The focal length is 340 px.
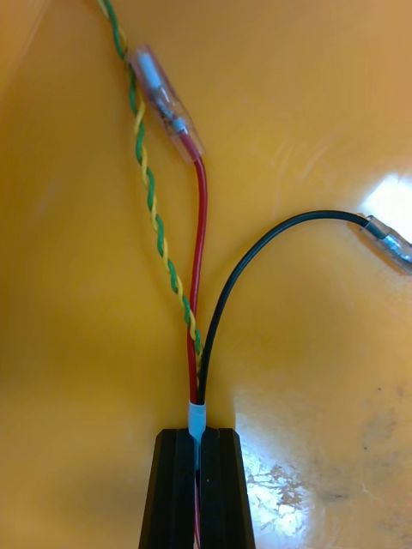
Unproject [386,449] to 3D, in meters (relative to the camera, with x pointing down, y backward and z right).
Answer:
(0.054, -0.103, 0.058)

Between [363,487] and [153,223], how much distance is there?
106 mm

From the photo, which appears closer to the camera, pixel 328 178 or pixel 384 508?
pixel 328 178

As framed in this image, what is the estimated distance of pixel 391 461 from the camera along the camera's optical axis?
105mm

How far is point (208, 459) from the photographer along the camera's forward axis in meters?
0.088

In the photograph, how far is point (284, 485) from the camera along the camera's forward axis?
105 mm

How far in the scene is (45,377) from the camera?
0.297ft

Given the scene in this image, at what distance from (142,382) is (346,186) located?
0.237 feet

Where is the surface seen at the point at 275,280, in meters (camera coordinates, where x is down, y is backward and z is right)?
(0.001, -0.086, 0.019)

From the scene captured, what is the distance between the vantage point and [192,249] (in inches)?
3.26

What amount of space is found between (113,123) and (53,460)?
0.094 metres

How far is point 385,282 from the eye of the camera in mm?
88

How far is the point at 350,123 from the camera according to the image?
7.6 cm

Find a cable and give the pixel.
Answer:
[196, 283]

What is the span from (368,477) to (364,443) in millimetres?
14

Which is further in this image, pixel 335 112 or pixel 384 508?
pixel 384 508

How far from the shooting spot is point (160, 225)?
0.265 feet

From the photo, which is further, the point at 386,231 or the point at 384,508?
the point at 384,508
